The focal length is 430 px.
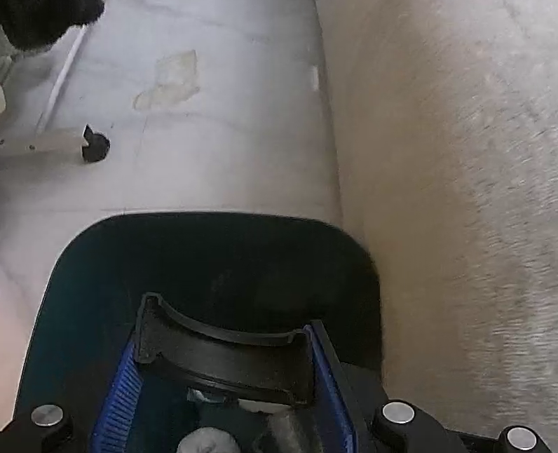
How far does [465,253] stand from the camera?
129 millimetres

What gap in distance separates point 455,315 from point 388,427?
65 millimetres

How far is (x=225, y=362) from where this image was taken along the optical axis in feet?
0.37

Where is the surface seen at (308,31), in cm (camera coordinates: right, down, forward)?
(6.4, -37.1, 77.0)

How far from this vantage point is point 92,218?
0.62 metres

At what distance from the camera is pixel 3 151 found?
2.092 feet

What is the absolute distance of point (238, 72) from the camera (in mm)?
736

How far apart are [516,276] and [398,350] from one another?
0.08 metres

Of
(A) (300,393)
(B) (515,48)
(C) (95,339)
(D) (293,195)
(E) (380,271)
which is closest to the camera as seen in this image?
(A) (300,393)

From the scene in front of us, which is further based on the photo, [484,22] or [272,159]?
[272,159]

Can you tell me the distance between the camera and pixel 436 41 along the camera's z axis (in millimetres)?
170

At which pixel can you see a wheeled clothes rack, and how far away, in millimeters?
(55,139), 632 millimeters

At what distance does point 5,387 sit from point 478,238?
2.094ft

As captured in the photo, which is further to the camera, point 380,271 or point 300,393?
point 380,271

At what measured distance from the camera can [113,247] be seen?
0.29m

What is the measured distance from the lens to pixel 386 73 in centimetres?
22.4

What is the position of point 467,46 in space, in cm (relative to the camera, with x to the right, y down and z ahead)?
(7.9, -7.1, 15.2)

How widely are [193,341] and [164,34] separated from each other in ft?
2.80
